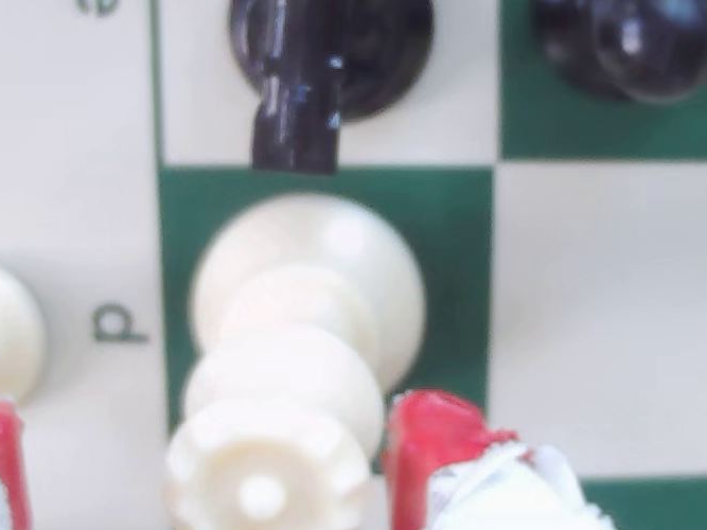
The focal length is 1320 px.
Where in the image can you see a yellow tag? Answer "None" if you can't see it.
None
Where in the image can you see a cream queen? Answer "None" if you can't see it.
<267, 491>
